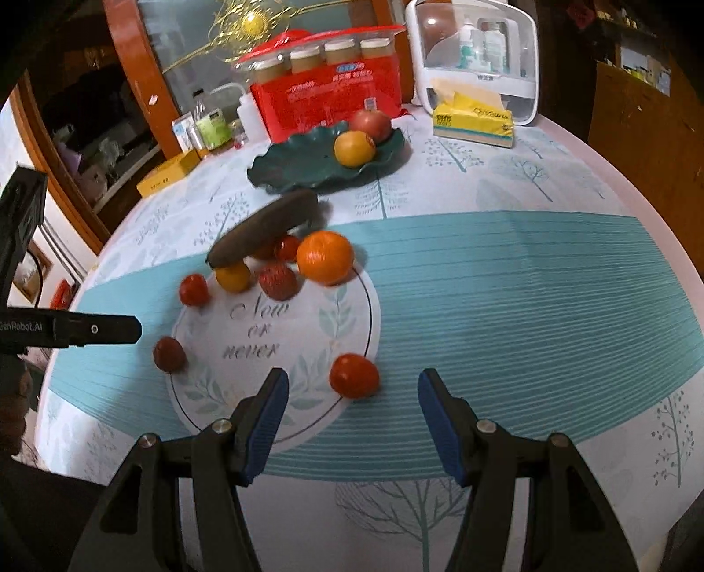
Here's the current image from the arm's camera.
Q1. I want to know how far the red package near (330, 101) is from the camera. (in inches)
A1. ~16 in

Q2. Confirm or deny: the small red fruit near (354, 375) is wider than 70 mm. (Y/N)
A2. N

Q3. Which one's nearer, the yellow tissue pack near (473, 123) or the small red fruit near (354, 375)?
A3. the small red fruit

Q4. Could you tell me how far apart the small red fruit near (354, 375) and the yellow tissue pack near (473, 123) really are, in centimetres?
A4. ~42 cm

